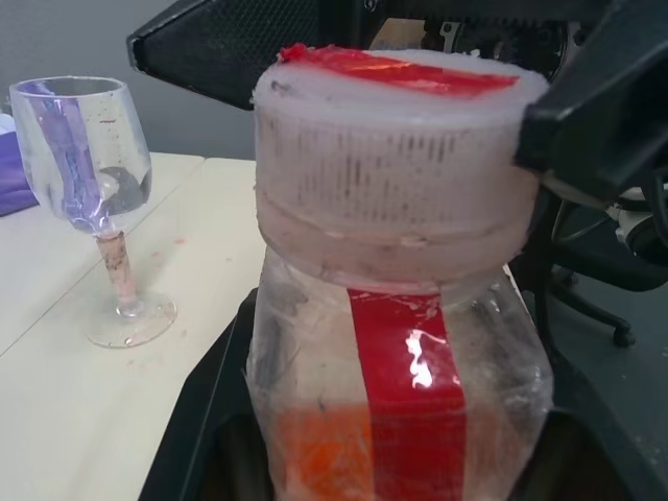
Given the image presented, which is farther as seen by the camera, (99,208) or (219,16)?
(99,208)

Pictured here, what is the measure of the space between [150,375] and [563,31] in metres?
0.30

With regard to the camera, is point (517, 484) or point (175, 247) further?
point (175, 247)

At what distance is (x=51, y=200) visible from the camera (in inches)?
9.60

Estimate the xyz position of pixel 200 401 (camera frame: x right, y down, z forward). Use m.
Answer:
(-0.020, 0.022, 0.062)

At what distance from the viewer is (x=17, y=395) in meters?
0.27

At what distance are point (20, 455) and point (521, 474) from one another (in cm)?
28.1

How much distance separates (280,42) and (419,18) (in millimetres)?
39

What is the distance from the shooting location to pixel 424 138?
54 mm

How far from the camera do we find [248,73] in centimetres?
9.6

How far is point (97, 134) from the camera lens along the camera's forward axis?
9.13 inches

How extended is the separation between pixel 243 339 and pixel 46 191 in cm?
23.6

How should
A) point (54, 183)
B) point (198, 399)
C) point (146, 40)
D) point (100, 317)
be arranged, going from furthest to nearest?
point (100, 317) → point (54, 183) → point (146, 40) → point (198, 399)

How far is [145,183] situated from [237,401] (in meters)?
0.25

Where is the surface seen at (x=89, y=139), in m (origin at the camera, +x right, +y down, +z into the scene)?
(-0.137, -0.065, 0.230)

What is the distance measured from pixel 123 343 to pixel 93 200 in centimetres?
11.5

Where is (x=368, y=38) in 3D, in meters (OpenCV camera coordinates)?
(0.010, -0.060, 0.114)

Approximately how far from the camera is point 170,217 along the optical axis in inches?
18.61

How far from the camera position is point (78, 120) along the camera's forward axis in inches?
8.76

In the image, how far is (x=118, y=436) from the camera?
247 mm

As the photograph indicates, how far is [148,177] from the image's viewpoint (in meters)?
0.28

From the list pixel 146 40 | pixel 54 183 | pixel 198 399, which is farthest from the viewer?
pixel 54 183
